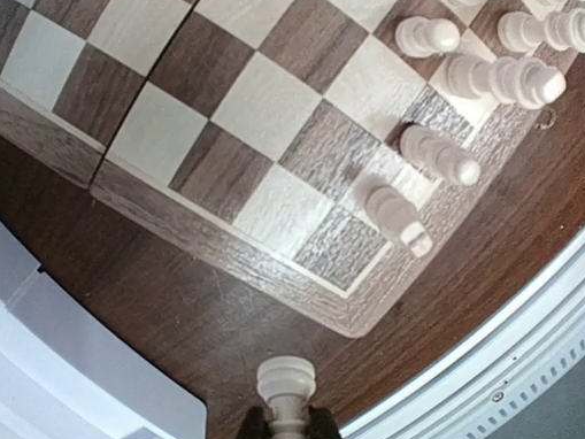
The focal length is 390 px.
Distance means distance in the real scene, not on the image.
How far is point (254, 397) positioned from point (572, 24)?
0.247 m

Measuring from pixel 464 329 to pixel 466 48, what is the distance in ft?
0.551

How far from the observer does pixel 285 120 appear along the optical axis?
14.0cm

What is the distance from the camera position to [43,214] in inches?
6.53

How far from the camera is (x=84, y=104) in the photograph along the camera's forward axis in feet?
0.418

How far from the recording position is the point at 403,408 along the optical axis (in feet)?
0.801

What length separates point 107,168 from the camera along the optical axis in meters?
0.138

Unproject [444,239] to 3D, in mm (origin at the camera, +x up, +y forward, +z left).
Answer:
(-9, 167, -69)

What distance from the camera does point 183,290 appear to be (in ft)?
0.622

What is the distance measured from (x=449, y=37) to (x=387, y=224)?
0.067m

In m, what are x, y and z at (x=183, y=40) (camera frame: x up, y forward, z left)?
(0.064, 0.124, 0.039)

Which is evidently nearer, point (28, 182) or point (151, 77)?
point (151, 77)

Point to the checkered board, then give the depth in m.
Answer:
[252, 98], 0.135 m

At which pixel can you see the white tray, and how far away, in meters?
(22, 362), 0.194 meters

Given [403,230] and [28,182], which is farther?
[28,182]

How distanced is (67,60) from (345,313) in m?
0.160

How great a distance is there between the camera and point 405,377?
0.762 feet

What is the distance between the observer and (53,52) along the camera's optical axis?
118mm
